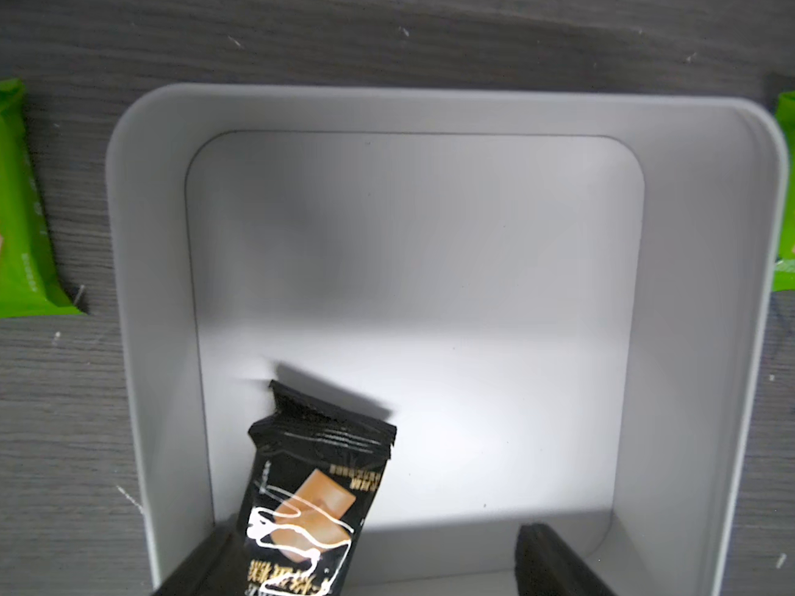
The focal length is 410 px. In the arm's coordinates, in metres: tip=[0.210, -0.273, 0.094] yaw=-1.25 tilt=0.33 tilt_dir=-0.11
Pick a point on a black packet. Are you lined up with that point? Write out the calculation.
Black packet: pixel (308, 522)
Going straight down, the gripper lands at: (347, 446)
Offset right in the picture ~ -0.015 m
Offset up in the picture ~ -0.022 m
Picture right, in the arm's axes = (cos(yaw), sin(yaw)) = (cos(-1.25), sin(-1.25)) = (0.315, -0.949)
Picture up, in the arm's axes = (-sin(yaw), cos(yaw)) = (0.949, 0.315)
Move = offset right * picture right + offset up * picture up = -0.015 * (0.315, -0.949) + (-0.022) * (0.949, 0.315) = (-0.026, 0.007) m
Goal = tip + move = (0.210, -0.273) + (-0.026, 0.007) = (0.184, -0.266) m
Length of the move = sqrt((-0.026)**2 + 0.007**2) = 0.027 m
Lined up (within 0.02 m)? 0.027 >= 0.02, so no
